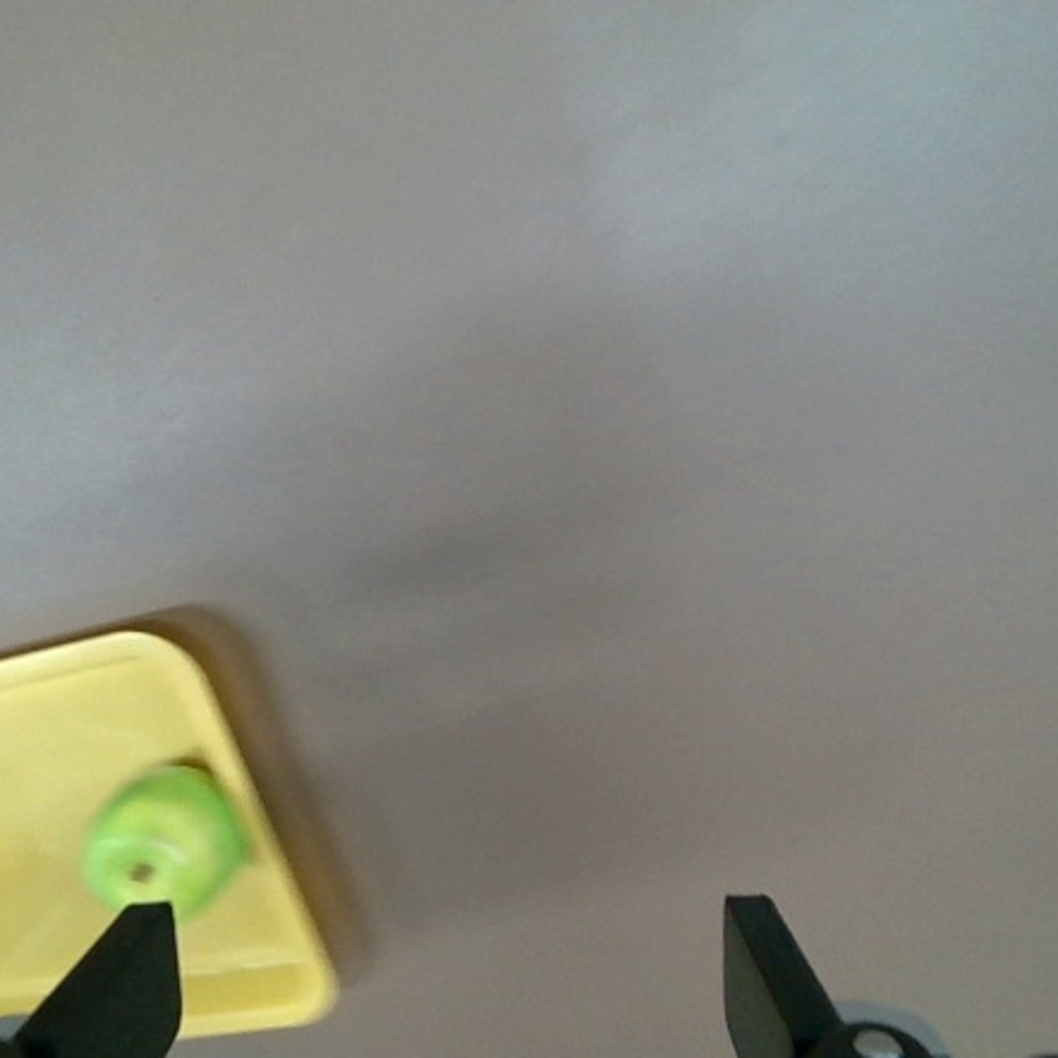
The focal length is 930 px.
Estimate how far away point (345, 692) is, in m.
0.507
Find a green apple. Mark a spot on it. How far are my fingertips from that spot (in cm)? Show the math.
Where the fingertips would meet: pixel (452, 915), depth ≈ 16.4 cm
Green apple: pixel (168, 838), depth ≈ 49.4 cm
Forward = object depth - fingertip depth = 49.4 - 16.4 = 33.0 cm
Right of the fingertips ≈ -17.4 cm
Down from the fingertips ≈ 8.0 cm
Distance = √(forward² + right² + down²) = √(33.0² + (-17.4)² + 8.0²) = 38.2 cm
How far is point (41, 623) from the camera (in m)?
0.521
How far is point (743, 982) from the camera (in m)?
0.135
